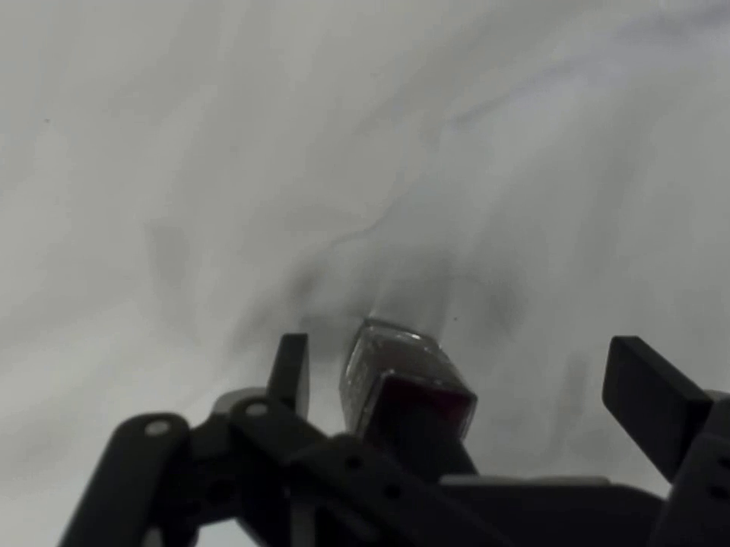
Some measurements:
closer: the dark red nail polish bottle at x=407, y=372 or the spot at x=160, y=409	The dark red nail polish bottle at x=407, y=372
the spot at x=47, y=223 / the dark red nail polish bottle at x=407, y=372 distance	11 centimeters
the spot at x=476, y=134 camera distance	17 centimeters
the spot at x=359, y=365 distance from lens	17 centimeters
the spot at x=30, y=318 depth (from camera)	17 centimeters
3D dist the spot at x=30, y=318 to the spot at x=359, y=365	10 centimeters
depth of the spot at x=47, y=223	16 centimeters
